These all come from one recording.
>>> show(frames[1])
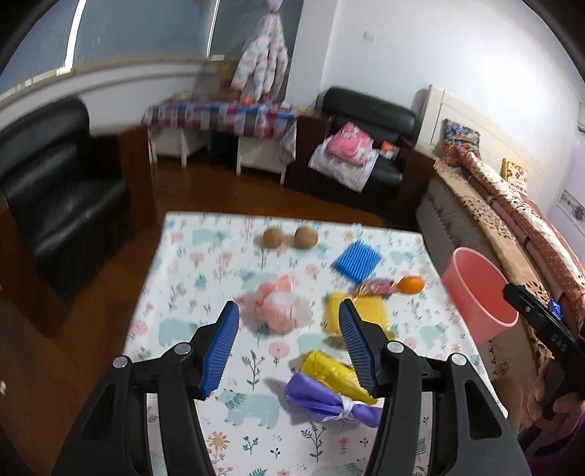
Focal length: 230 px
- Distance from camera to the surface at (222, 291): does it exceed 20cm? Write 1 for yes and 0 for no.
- 1
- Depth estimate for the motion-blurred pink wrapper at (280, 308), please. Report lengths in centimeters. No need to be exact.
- It's about 24cm away.
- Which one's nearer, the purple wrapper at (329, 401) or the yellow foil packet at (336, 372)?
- the purple wrapper
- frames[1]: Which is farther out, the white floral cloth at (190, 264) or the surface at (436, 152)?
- The surface at (436, 152) is the more distant one.
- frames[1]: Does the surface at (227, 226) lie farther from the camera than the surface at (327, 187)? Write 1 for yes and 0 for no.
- 0
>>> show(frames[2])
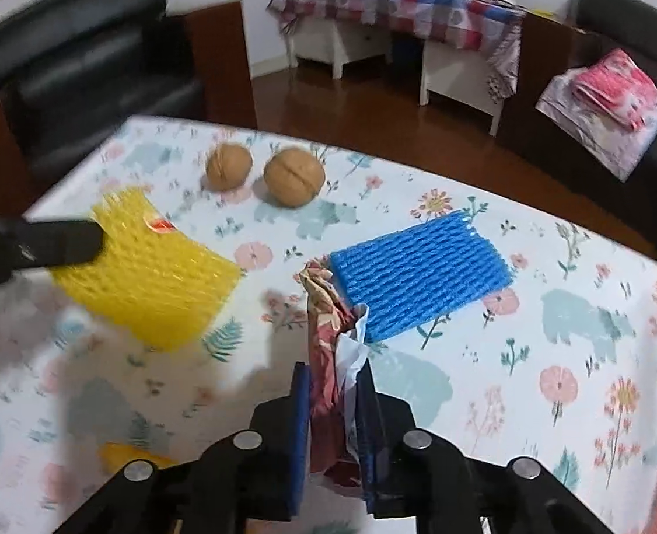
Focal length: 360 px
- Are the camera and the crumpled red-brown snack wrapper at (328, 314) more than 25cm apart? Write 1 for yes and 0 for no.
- 0
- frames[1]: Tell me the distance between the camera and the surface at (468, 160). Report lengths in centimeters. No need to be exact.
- About 112cm from the camera.
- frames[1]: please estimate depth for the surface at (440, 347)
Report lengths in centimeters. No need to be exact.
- 26cm, roughly.
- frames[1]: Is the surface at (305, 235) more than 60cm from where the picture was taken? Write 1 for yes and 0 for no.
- 0
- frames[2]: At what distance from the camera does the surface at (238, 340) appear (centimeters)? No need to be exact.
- Roughly 17cm.
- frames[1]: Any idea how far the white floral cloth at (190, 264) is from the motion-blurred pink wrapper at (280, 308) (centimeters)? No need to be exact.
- 16cm
